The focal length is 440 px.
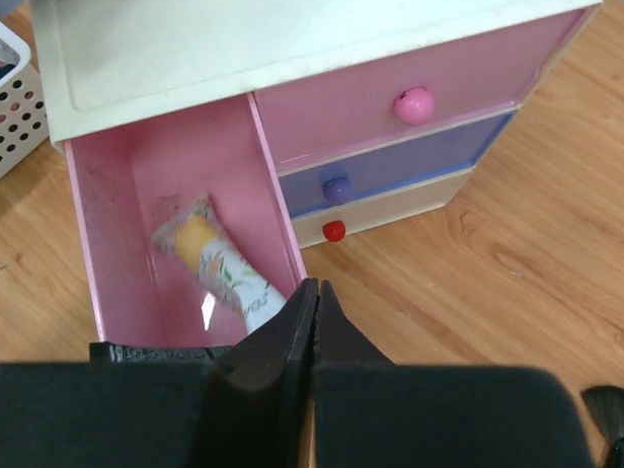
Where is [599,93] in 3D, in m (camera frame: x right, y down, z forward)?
(0.302, -0.148, 0.439)

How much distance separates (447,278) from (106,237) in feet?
0.965

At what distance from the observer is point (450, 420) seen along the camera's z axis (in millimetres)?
30

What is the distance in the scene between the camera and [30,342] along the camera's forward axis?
14.76 inches

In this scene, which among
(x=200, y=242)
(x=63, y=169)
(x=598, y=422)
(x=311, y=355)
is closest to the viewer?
(x=311, y=355)

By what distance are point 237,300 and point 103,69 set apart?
0.339ft

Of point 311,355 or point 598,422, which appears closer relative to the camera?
point 311,355

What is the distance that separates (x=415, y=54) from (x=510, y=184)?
27.8 centimetres

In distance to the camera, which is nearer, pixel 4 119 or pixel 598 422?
pixel 598 422

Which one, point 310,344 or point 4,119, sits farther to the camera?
point 4,119

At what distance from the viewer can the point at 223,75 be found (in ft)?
0.557

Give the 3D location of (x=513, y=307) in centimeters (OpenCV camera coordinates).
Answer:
(17.9, 6.5, 37.6)

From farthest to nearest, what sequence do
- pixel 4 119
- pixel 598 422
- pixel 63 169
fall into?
1. pixel 63 169
2. pixel 4 119
3. pixel 598 422

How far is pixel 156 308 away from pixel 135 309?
25 millimetres

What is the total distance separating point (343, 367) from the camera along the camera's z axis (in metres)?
0.034

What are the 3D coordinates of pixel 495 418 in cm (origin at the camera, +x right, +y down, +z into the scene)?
(1.3, 1.3, 3.0)

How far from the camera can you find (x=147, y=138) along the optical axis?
0.769ft

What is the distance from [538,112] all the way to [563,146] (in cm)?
4.3

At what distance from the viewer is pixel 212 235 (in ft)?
0.636

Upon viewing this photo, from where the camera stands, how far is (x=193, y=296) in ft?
0.695

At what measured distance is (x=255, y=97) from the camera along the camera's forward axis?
17.1cm

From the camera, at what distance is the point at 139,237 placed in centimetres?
21.4

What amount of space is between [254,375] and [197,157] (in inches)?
7.22
